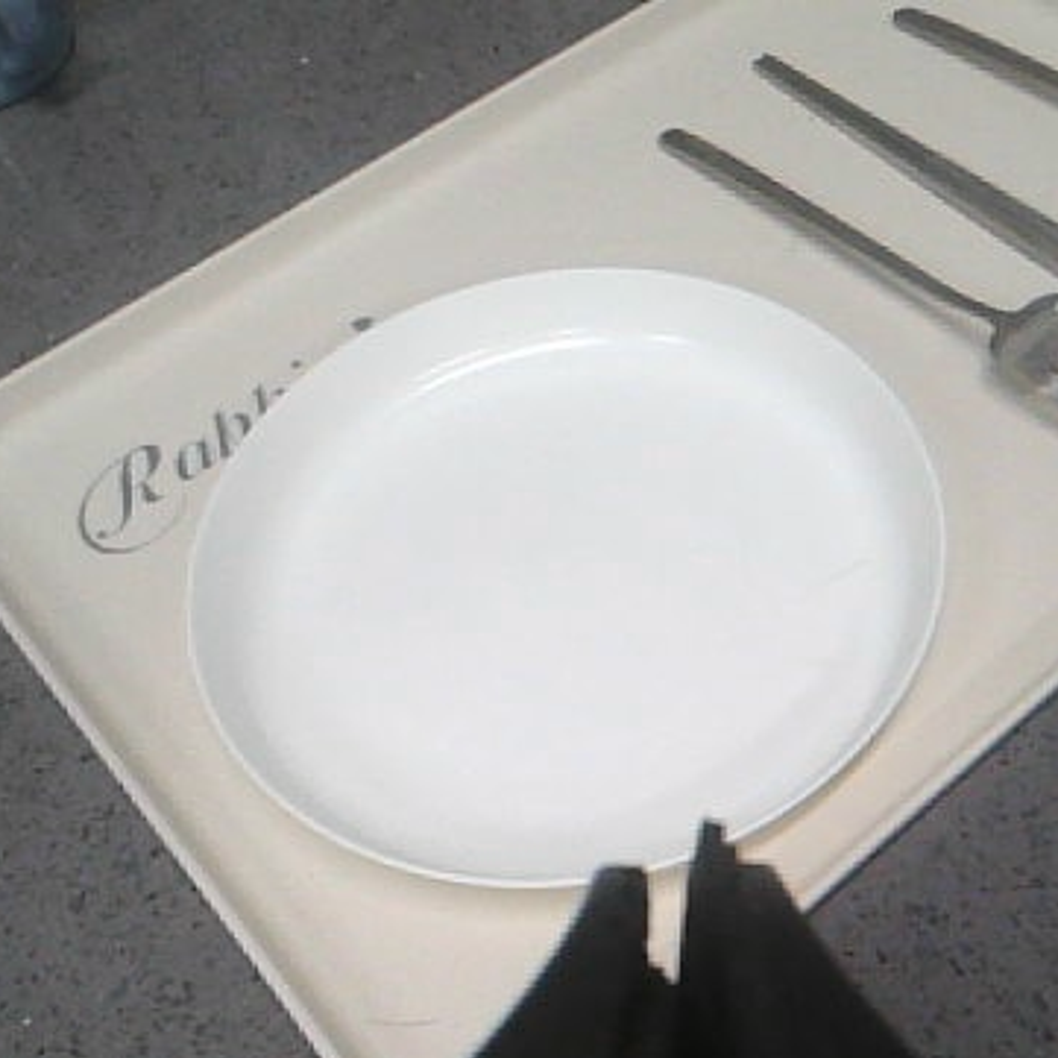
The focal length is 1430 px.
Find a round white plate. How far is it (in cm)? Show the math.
Pixel: (567, 572)
Endpoints: (191, 577), (942, 577)
Apparent size = 942 - 191 = 751 px
Physical size ≈ 18.2 cm
Distance = focal length * physical size / apparent size = 1430 * 18.2 / 751 = 34.7 cm
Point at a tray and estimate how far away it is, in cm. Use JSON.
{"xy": [65, 482], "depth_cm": 39.6}
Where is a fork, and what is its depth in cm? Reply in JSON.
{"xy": [1050, 359], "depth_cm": 38.5}
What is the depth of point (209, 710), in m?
0.33
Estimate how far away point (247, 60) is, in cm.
50.0
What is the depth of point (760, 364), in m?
0.39
